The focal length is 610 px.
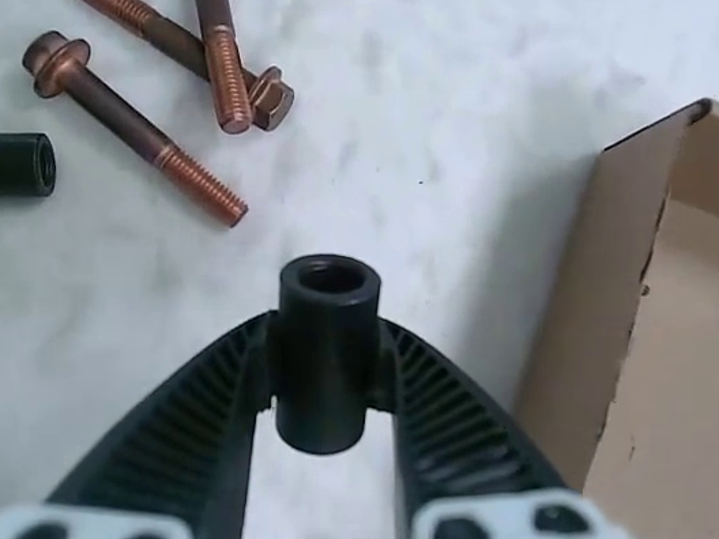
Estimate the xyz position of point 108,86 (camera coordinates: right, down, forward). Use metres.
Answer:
(-0.075, -0.055, 0.182)

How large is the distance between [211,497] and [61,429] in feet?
0.378

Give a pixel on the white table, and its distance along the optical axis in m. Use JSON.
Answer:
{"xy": [451, 125], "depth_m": 0.210}

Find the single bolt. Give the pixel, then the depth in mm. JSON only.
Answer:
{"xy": [140, 125], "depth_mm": 179}

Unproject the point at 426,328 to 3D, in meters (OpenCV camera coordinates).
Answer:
(0.022, 0.019, 0.200)

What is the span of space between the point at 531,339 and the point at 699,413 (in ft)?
0.208

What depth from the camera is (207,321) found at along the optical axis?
7.40 inches

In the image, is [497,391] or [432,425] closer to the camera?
[432,425]

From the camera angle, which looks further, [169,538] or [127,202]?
[127,202]

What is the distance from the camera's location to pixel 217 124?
0.196 metres

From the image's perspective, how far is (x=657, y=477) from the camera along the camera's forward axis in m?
0.206

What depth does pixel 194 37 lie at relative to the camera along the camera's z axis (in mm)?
188

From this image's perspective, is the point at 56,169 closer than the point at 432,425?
No

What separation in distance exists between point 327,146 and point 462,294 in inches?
2.60

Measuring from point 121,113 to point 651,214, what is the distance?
154mm

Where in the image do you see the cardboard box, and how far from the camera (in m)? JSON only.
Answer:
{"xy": [588, 291], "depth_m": 0.187}

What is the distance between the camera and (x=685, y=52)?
229 mm

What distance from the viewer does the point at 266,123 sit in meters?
0.189

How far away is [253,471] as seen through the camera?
0.607ft

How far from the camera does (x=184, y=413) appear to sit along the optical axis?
10.0 centimetres
